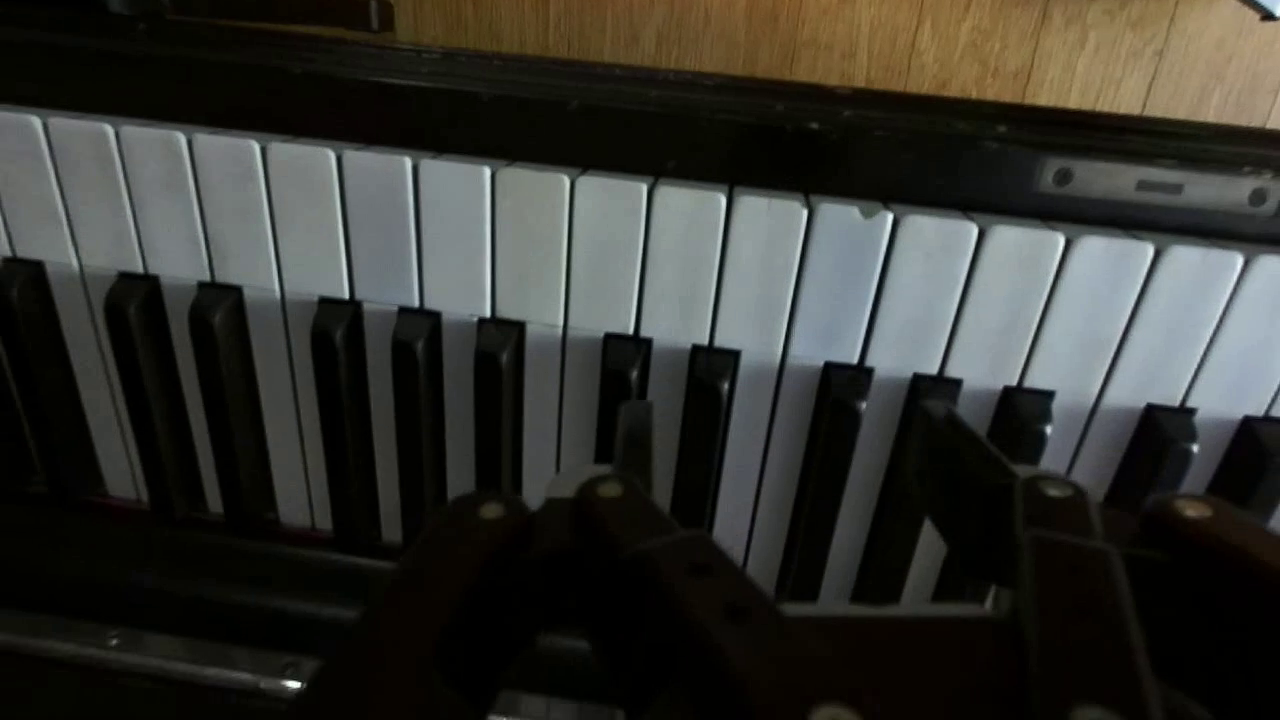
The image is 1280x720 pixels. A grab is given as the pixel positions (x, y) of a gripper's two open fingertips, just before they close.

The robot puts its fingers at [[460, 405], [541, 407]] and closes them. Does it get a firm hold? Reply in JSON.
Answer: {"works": true}

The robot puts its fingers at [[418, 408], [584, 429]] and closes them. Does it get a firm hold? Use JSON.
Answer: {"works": false, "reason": "blocked"}

